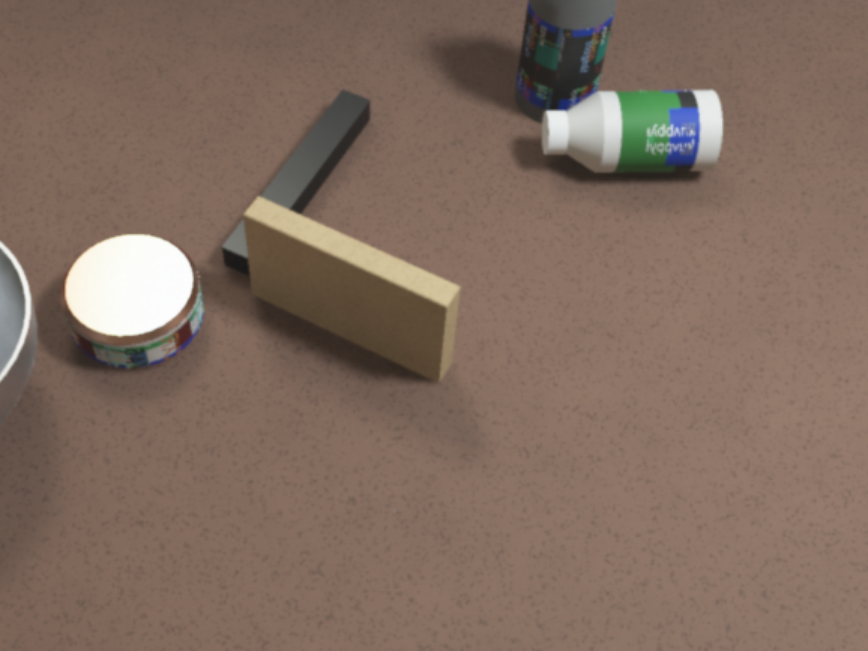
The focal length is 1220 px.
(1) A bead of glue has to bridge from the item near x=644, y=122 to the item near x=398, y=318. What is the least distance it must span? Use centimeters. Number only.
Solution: 17
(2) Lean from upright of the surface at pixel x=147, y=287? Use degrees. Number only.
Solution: 90
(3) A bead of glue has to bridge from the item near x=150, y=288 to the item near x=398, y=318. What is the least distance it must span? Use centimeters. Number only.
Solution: 3
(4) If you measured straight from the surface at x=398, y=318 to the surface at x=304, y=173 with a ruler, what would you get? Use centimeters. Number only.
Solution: 16
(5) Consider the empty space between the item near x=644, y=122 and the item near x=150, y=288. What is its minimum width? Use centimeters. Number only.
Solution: 25
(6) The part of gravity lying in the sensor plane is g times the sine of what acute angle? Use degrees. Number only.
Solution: 35
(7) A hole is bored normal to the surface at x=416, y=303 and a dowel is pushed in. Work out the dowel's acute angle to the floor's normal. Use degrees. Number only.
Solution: 90
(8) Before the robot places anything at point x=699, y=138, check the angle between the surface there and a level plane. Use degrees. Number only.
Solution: 55
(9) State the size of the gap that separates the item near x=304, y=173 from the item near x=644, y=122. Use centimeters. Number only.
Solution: 12
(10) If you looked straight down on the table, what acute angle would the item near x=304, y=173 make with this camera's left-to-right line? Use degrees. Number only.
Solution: 64
